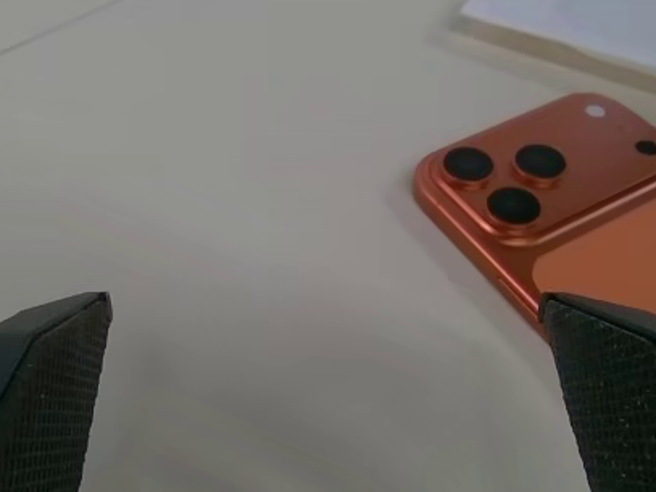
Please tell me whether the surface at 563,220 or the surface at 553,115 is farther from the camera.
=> The surface at 553,115.
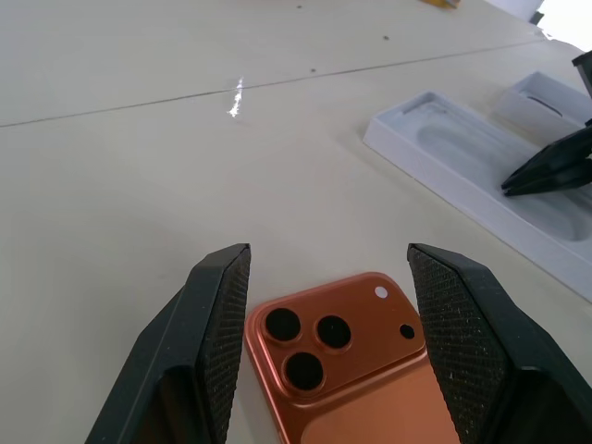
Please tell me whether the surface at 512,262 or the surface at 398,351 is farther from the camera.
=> The surface at 512,262.
